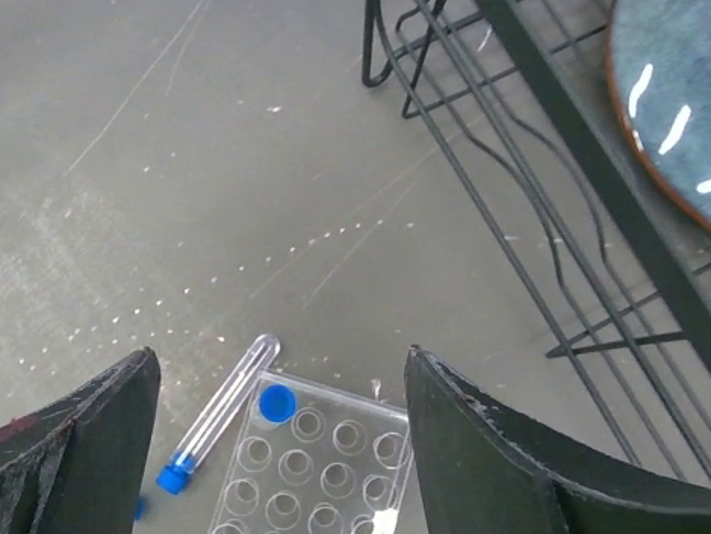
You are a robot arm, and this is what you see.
Question: How should the gripper move sideways to get away from the rack @ 312,531: to the left or to the right?
Answer: left

Question: Gripper fingertips to the blue cap @ 276,403, straight line: more than 3 centimetres?
Answer: yes

Question: With the blue cap @ 276,403 as the reference, is the rack @ 312,531 down or up on screen?
Answer: down

